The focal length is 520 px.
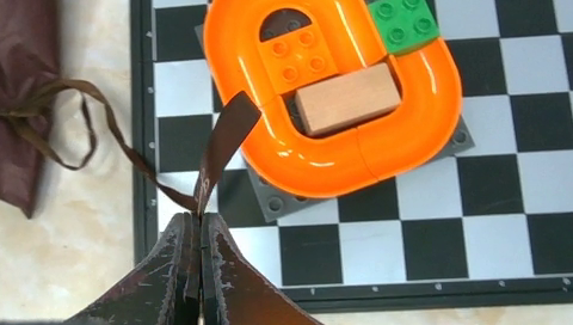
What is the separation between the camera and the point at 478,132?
32.4 centimetres

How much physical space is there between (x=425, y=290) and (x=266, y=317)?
0.825 feet

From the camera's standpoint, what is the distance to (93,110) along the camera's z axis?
0.333 meters

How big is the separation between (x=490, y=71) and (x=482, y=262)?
11.4 cm

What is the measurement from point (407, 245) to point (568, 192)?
0.321 ft

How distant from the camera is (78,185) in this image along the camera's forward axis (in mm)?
326

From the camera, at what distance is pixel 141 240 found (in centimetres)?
30.3

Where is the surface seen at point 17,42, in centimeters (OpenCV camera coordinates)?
(-16.7, -7.5, 29.8)

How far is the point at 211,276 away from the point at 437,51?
24.4 centimetres

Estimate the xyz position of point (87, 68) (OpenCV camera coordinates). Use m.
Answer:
(-0.136, -0.064, 0.337)

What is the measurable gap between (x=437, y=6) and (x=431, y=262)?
156mm

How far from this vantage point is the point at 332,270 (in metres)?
0.308

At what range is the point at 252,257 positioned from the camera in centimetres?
30.6

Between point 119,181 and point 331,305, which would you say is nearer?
point 331,305

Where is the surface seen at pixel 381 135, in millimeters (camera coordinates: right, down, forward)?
(51, -15, 294)

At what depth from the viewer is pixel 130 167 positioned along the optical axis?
0.329 metres

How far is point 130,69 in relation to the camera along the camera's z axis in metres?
0.317

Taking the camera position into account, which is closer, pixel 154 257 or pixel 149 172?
pixel 154 257

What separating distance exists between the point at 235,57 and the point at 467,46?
5.66 inches

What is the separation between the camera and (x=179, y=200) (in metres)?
0.303

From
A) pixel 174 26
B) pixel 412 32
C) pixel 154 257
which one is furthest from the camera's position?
pixel 174 26

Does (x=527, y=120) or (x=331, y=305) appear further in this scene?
(x=527, y=120)

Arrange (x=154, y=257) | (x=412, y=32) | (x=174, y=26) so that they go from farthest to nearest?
(x=174, y=26) → (x=412, y=32) → (x=154, y=257)
